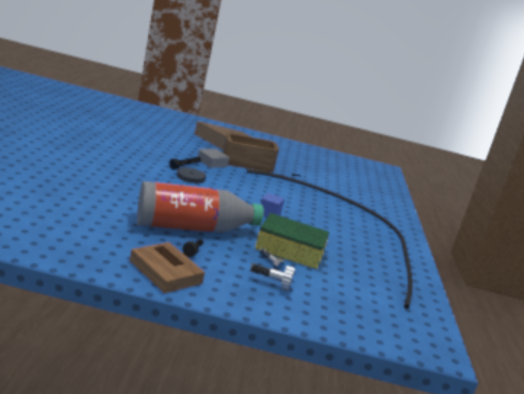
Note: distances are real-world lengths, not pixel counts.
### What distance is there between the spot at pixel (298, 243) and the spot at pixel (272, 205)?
0.127 meters

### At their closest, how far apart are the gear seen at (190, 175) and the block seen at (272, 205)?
0.115 meters

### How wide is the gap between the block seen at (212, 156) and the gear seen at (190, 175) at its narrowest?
0.045 meters

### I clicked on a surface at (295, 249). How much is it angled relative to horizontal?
89 degrees

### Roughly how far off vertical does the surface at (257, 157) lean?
0 degrees

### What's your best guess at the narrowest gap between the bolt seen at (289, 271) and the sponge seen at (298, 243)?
0.058 meters

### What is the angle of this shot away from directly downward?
68 degrees

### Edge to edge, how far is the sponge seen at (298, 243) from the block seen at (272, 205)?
0.054 meters

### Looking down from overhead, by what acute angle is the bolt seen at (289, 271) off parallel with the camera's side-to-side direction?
13 degrees

